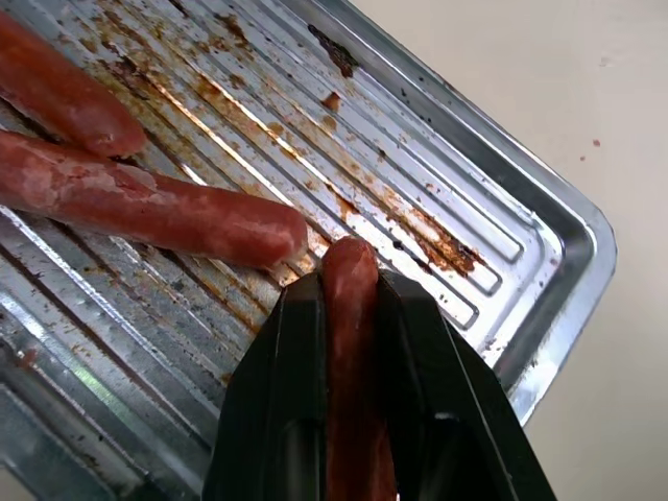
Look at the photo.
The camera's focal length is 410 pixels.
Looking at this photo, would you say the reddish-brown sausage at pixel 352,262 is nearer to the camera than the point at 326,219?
yes
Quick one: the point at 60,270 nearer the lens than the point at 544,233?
yes
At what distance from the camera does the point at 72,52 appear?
12.4 centimeters
